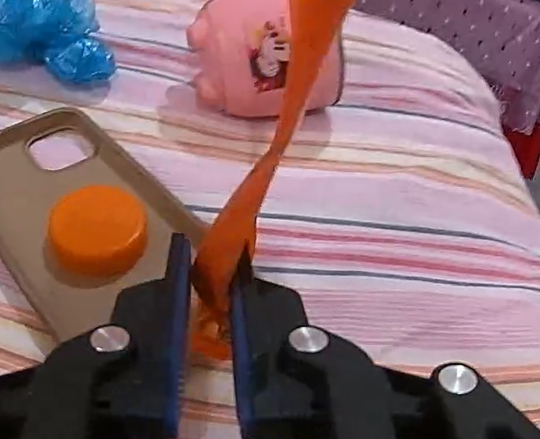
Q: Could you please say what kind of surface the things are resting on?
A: They are resting on a striped cloth in pink, white and other colours.
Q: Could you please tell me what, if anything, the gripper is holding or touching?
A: The gripper is holding a twisted strip of thin, flexible orange material.
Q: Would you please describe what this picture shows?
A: A dark two-fingered gripper holds a twisted orange strip above a striped cloth, with a tan board carrying a round orange object, a pink object with a cartoon picture on it, and some crumpled blue plastic nearby.
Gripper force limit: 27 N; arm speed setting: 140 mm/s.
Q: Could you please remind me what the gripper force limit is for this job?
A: The gripper force limit for this job is 27 N.
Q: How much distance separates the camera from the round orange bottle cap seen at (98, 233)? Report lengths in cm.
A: 17.9
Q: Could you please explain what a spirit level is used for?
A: A spirit level is used to check whether a surface is perfectly horizontal or vertical.
